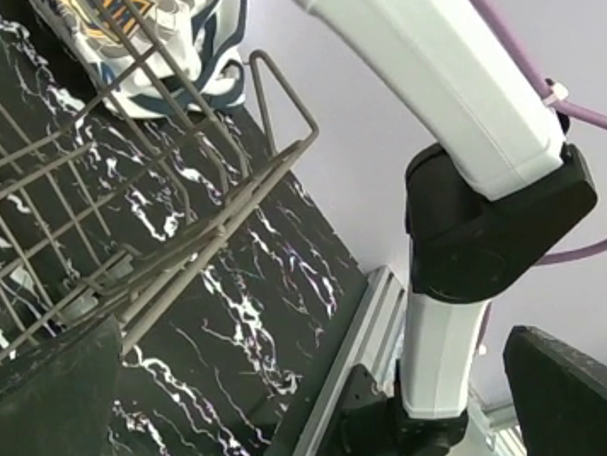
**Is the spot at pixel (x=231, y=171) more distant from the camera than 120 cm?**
no

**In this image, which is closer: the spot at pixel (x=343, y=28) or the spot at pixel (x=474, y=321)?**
the spot at pixel (x=343, y=28)

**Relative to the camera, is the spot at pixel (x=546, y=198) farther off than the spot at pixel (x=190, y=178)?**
no

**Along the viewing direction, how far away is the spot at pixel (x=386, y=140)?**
about 87.3 cm

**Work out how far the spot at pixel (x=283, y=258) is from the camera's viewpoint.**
about 76.4 cm

